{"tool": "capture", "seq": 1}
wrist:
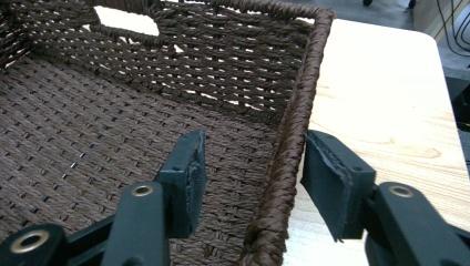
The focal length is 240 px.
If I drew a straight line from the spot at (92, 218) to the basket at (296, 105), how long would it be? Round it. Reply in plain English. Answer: Looks like 18 cm.
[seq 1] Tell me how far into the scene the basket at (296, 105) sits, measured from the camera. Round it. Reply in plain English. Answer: About 11 cm.
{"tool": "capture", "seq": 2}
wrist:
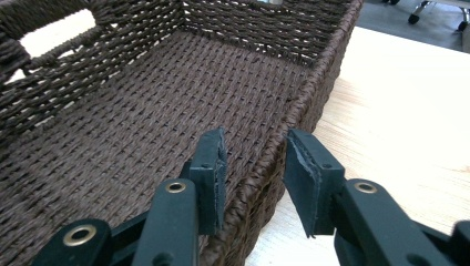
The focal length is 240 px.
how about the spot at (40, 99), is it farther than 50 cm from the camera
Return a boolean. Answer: false
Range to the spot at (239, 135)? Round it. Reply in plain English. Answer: The spot at (239, 135) sits about 24 cm away.
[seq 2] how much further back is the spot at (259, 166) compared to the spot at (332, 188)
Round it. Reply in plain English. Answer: Around 2 cm deeper.
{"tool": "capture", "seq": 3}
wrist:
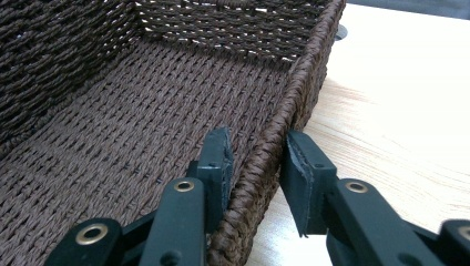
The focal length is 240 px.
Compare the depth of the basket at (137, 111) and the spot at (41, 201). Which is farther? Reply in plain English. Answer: It would be the basket at (137, 111).
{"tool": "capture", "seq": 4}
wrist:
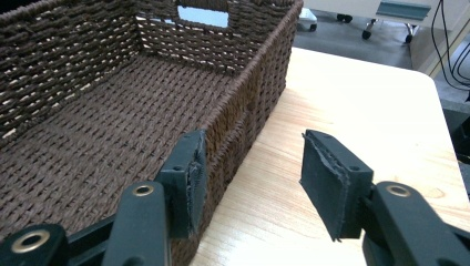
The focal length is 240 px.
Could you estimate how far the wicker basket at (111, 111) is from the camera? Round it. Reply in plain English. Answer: About 31 cm from the camera.
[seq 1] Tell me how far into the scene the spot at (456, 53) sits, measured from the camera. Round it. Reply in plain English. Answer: Depth: 127 cm.
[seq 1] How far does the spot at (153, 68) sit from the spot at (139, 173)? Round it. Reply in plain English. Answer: Around 11 cm.
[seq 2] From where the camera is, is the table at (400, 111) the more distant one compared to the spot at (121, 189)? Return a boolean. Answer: true
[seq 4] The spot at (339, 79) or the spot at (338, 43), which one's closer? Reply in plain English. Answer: The spot at (339, 79), by the look of it.
